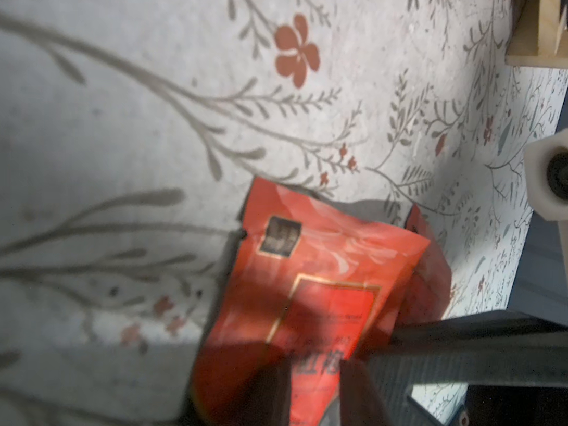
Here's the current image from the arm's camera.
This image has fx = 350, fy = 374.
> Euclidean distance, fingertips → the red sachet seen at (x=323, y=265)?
about 3.0 centimetres
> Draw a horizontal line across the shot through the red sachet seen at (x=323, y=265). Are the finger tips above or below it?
below
